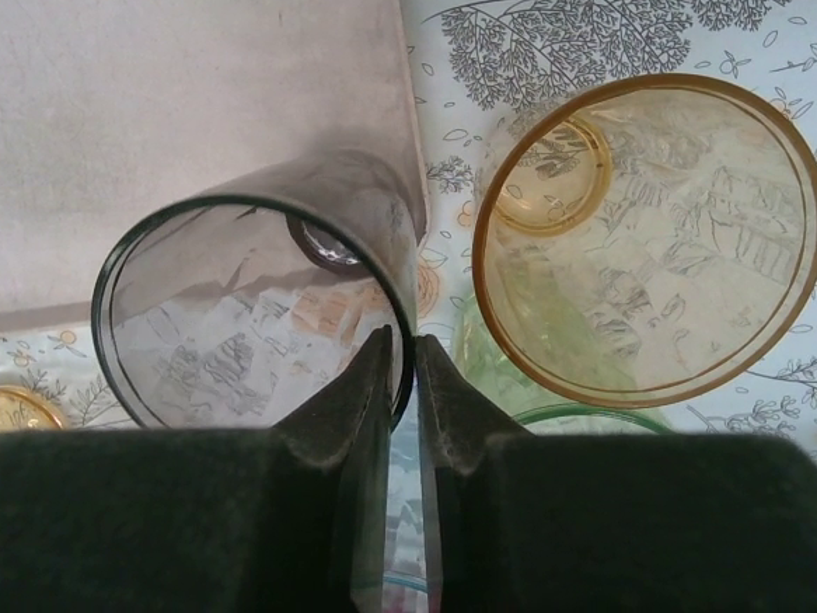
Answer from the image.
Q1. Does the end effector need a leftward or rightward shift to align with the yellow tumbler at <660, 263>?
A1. That's right.

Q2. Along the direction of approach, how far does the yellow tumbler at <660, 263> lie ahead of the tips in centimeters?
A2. Estimated 10.2 centimetres.

